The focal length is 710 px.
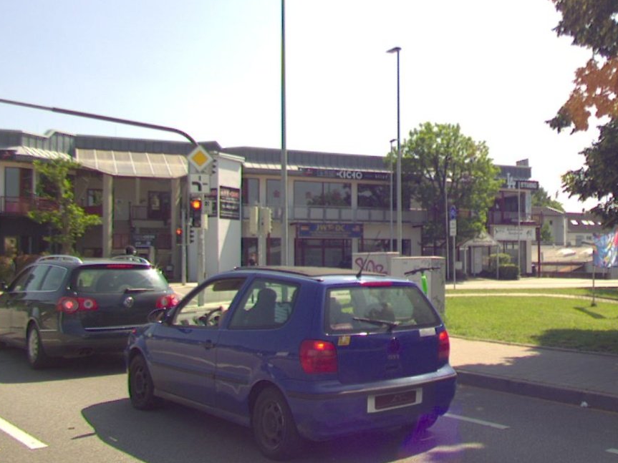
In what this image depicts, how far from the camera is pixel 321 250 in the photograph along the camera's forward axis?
51.5 metres

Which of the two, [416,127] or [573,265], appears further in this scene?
[573,265]

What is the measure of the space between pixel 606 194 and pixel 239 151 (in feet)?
134

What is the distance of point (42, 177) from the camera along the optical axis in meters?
42.2

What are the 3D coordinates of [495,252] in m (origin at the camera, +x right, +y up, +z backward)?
(13.51, -1.51, -50.18)

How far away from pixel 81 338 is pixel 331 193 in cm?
5064

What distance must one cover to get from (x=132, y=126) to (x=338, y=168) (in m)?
31.2

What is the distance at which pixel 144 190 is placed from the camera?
5427 cm

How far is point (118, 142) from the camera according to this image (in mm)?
50510

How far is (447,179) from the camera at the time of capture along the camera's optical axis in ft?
169

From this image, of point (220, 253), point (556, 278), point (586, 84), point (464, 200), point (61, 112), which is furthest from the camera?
point (556, 278)

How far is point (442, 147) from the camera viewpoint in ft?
159

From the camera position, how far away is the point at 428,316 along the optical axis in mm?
5892

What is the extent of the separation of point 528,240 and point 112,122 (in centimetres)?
4108

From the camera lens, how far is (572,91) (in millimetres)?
10697

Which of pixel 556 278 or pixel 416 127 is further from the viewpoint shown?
pixel 556 278

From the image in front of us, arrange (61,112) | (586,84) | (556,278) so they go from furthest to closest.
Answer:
(556,278) > (61,112) > (586,84)

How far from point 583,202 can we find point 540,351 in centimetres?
244

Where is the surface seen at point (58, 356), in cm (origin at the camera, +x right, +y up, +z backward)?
(-309, -154, -966)

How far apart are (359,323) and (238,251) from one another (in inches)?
1658

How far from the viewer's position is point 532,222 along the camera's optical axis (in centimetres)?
5561

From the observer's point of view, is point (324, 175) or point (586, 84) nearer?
point (586, 84)

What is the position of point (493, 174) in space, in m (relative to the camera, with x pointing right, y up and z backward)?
(12.75, 3.81, -47.93)
